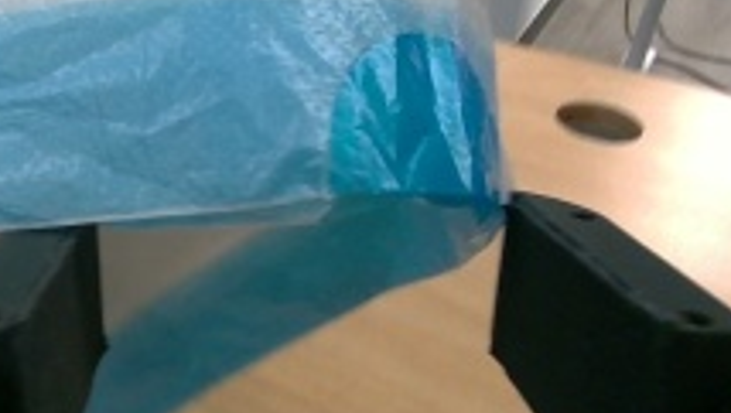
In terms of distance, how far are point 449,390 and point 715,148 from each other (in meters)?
0.26

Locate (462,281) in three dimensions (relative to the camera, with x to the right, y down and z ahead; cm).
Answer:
(4.1, 3.3, 34.2)

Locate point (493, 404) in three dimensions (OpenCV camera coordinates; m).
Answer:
(0.046, 0.074, 0.289)

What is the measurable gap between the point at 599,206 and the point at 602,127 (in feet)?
0.29

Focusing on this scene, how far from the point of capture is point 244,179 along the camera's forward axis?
3.64 inches

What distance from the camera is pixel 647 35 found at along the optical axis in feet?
6.18

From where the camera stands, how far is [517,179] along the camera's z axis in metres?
0.42

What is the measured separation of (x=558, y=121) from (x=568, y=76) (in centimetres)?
6.1

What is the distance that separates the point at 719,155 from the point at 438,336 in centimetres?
23.6

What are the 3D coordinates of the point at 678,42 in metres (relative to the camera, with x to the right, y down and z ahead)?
(0.830, -0.446, 2.187)

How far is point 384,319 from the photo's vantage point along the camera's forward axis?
0.32m

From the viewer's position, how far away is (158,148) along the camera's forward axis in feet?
0.30

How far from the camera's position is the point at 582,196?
409 millimetres

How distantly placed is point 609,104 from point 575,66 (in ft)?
0.17

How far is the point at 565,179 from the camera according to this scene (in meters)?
0.42

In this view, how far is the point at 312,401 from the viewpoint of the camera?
278 mm

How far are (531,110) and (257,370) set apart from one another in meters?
0.27

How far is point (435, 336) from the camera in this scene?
31.4cm
